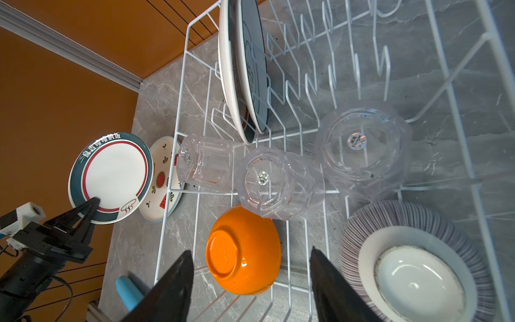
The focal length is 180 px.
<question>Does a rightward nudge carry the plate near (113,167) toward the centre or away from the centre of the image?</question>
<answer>toward the centre</answer>
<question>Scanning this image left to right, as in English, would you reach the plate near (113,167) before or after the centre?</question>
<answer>before</answer>
